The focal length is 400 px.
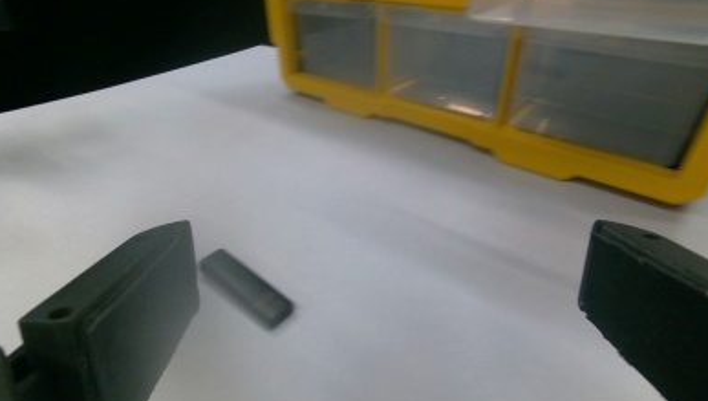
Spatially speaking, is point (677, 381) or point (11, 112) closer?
point (677, 381)

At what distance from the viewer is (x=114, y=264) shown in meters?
0.070

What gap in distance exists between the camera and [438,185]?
291 millimetres

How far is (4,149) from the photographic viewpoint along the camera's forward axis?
1.201 ft

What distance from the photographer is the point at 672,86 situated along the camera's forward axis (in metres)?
0.235

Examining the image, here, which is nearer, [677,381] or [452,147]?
[677,381]

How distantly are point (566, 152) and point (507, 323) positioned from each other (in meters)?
0.149

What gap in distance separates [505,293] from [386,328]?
6.6 cm

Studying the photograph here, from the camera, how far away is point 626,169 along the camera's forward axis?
25.9 centimetres

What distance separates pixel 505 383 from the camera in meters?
0.165

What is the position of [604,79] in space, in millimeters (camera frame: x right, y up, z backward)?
(162, 78, -257)

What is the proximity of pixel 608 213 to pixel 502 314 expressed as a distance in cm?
12.0

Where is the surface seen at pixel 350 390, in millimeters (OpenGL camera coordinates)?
(-1, -80, -166)

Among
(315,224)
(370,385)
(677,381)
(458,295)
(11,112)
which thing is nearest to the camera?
(677,381)

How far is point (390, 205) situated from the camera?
10.77 inches

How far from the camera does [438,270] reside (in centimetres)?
22.2

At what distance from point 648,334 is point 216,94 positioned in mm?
479

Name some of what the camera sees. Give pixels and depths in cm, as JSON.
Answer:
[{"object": "bar", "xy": [246, 286], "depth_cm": 20.6}]
